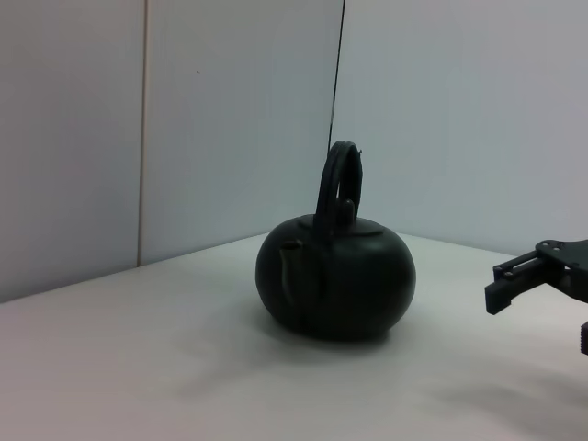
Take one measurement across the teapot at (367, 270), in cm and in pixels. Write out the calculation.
Actual span ≈ 11.7 cm
Opposite edges: (294, 217), (410, 301)
Span in the image = √((410 − 294)² + (301 − 217)²) = 143 px
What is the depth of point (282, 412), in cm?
33.9
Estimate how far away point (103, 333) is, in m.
0.430
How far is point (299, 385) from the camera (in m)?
0.373
